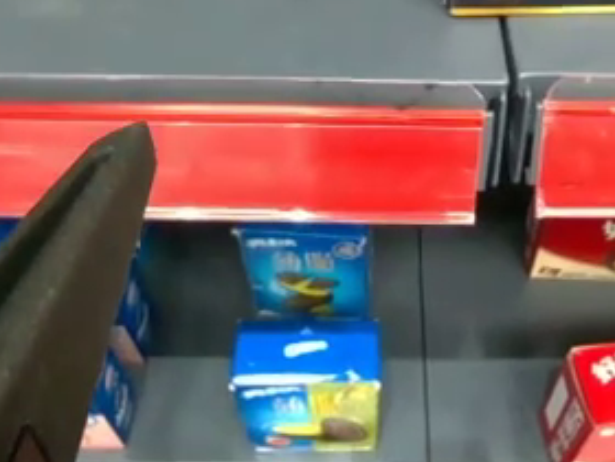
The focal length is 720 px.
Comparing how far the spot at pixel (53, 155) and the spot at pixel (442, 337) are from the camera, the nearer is the spot at pixel (53, 155).
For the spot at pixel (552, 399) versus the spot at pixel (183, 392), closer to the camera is the spot at pixel (552, 399).
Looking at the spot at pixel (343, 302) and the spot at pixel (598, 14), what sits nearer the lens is the spot at pixel (598, 14).
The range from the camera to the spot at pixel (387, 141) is 23 cm.
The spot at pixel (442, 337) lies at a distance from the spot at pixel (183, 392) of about 22 cm.
